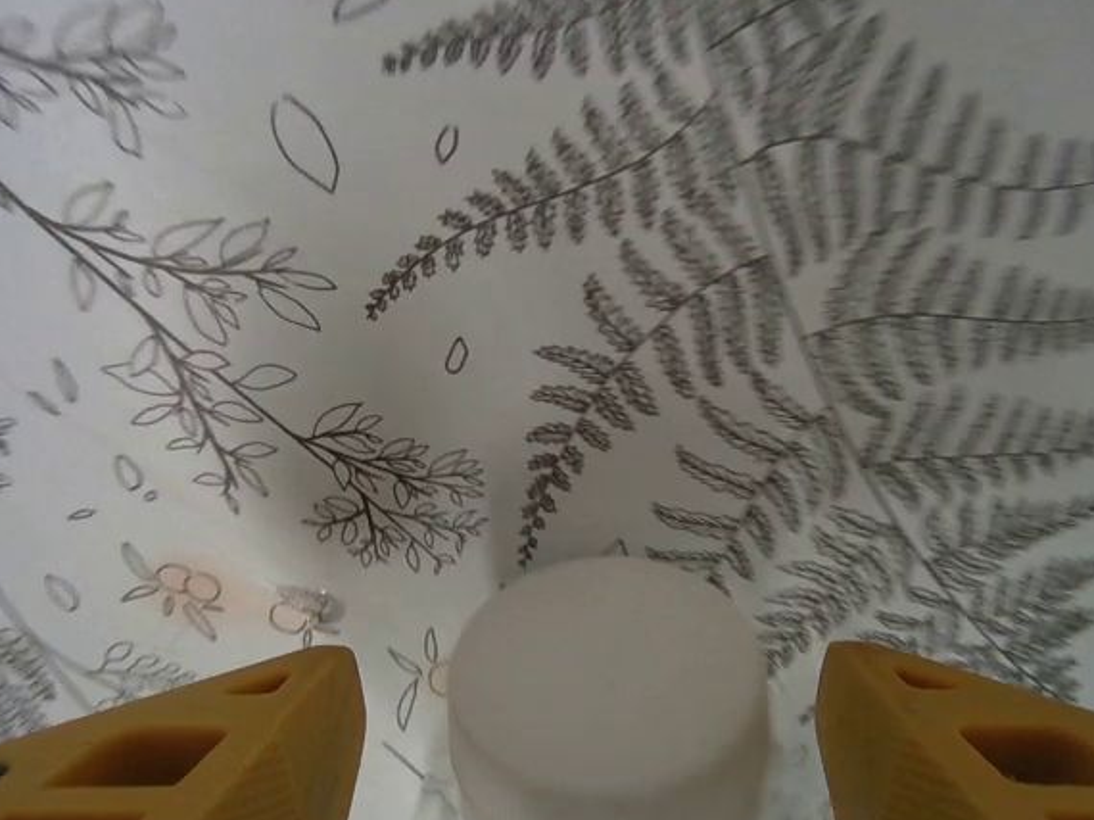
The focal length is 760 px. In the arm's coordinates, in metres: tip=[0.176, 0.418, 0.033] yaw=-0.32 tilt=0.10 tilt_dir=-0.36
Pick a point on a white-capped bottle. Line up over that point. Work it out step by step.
White-capped bottle: pixel (609, 705)
Spot straight below the gripper: (590, 681)
Offset right in the picture ≈ 0.002 m
Offset up in the picture ≈ 0.002 m
Picture right, in the arm's axes = (cos(yaw), sin(yaw)) = (cos(-0.32), sin(-0.32)) = (0.949, -0.315)
Picture up, in the arm's axes = (-sin(yaw), cos(yaw)) = (0.315, 0.949)
Move = offset right · picture right + offset up · picture up = 0.002 · (0.949, -0.315) + 0.002 · (0.315, 0.949) = (0.003, 0.001) m
New position = tip + move = (0.176, 0.418) + (0.003, 0.001) = (0.179, 0.419) m
Distance to move = √(0.003² + 0.001²) = 0.003 m
Lined up already (within 0.02 m)? 0.003 < 0.02, so yes
